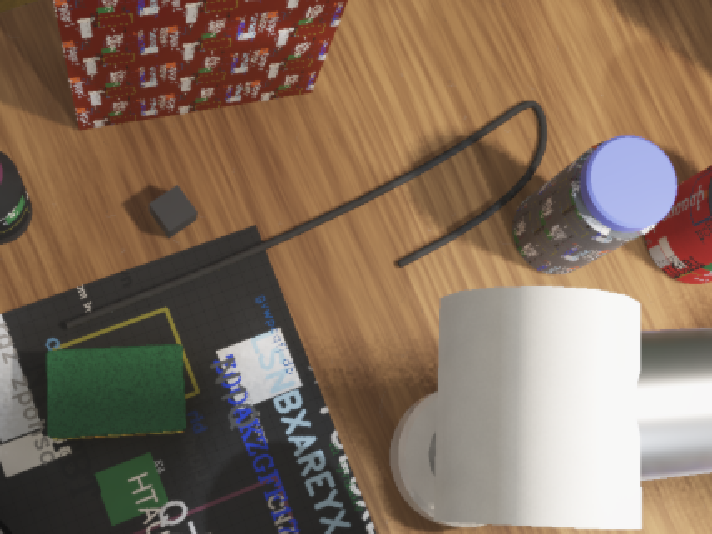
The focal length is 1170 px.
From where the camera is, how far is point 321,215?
2.670ft

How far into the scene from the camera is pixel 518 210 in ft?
2.730

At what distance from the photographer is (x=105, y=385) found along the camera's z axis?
74.6 centimetres

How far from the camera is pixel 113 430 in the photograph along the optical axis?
2.434ft

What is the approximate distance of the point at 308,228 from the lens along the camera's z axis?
81.0 cm

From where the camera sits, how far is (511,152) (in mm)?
852

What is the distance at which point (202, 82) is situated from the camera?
2.492 ft
